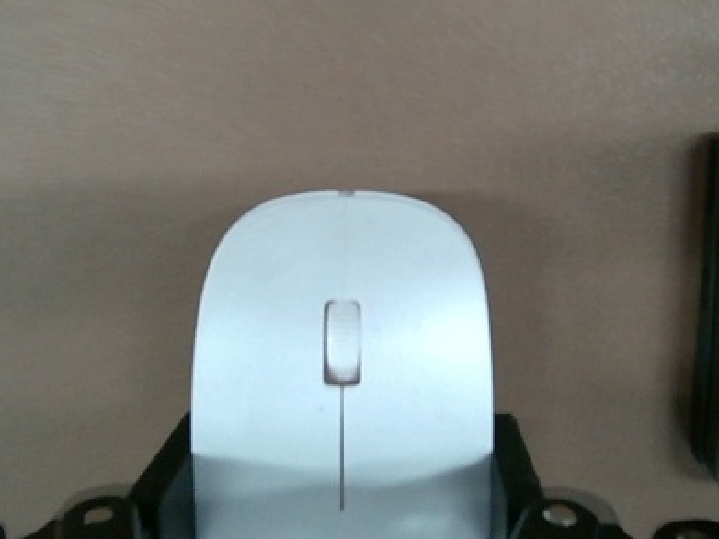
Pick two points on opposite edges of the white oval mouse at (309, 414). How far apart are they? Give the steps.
Real size ≈ 5.5 cm
Edge pixels: (192, 414), (491, 414)
Apparent size = 491 − 192 = 299 px
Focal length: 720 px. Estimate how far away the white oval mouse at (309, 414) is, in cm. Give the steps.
Depth = focal length × real size / apparent size = 720 × 5.5 / 299 = 13.2 cm
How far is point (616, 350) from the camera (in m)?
0.169
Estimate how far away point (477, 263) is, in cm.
13.4
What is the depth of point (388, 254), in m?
0.132
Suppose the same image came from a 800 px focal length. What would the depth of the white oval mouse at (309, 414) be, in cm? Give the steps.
Depth = focal length × real size / apparent size = 800 × 5.5 / 299 = 14.7 cm
